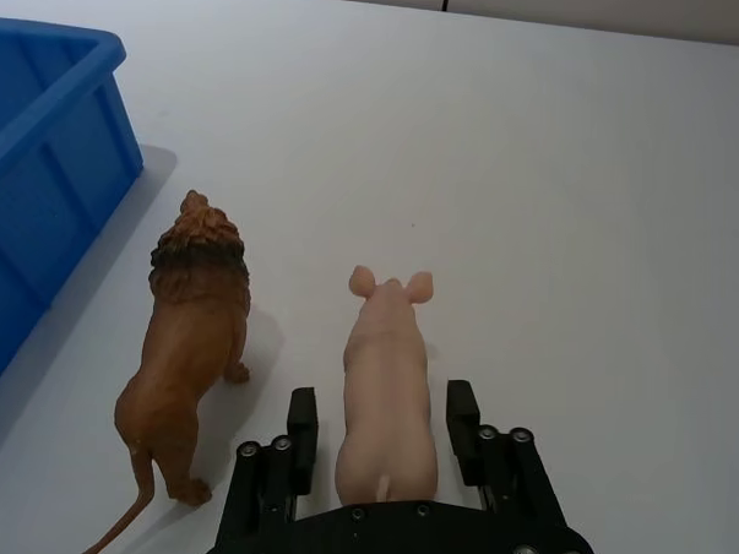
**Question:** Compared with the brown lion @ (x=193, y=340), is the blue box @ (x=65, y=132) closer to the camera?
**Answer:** no

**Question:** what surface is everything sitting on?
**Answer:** a plain white tabletop

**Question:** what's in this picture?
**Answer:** A toy pig sits between the black jaws of a gripper, with a toy lion and part of a blue plastic bin to the left.

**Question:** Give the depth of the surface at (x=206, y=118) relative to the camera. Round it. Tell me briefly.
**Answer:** Close to 32 centimetres.

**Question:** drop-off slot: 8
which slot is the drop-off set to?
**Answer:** The drop-off is set to slot 8.

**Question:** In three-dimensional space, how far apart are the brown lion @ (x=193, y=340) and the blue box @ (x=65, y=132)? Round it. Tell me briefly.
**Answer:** That's roughly 12 centimetres.

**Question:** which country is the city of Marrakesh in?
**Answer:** Marrakesh is in Morocco.

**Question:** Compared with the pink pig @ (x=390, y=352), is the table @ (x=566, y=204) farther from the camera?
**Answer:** yes

